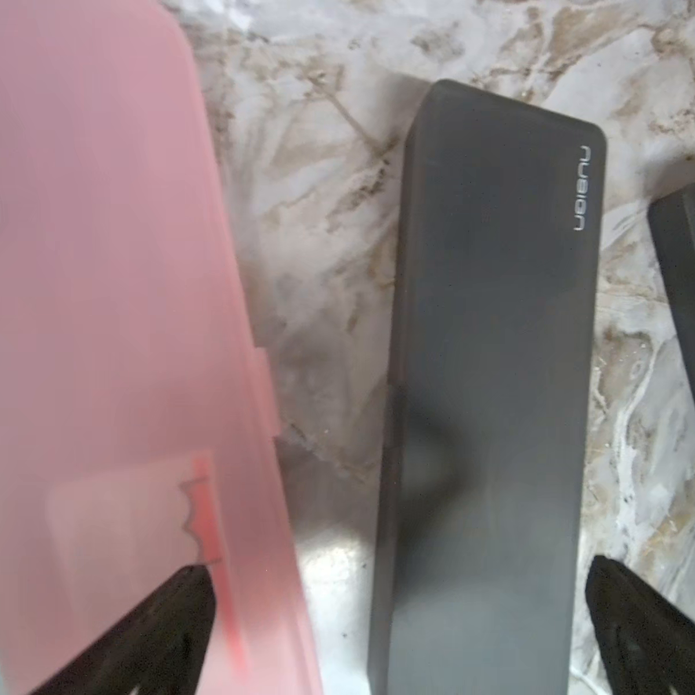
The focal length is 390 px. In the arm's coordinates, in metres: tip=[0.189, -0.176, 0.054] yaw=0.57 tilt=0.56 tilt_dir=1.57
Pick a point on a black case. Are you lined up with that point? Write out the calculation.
Black case: pixel (496, 360)
Where the gripper would land: (360, 512)
Gap right in the image ≈ 0.038 m
Gap up in the image ≈ 0.050 m
Image right, in the arm's axes = (cos(yaw), sin(yaw)) = (cos(0.57), sin(0.57)) = (0.842, 0.540)
Image up, in the arm's axes = (-sin(yaw), cos(yaw)) = (-0.540, 0.842)
Move = gap right × image right + gap up × image up = 0.038 × (0.842, 0.540) + 0.050 × (-0.540, 0.842) = (0.005, 0.063) m
New position = tip + move = (0.189, -0.176) + (0.005, 0.063) = (0.194, -0.113) m
Length of the move = √(0.005² + 0.063²) = 0.063 m
Lined up (within 0.02 m)? 0.063 ≥ 0.02, so no
